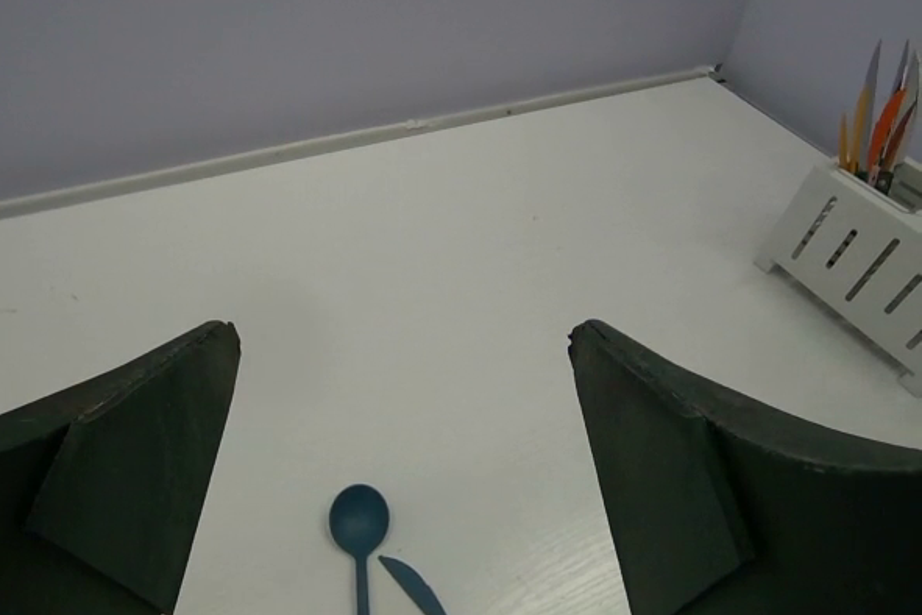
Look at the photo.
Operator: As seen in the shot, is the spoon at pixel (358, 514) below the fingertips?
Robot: Yes
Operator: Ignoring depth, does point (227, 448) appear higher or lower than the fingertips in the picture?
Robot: Lower
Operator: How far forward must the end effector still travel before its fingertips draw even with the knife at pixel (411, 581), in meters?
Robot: 0.007m
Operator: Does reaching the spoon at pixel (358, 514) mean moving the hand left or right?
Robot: Left
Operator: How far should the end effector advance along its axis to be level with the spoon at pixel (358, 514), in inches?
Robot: 1.9in
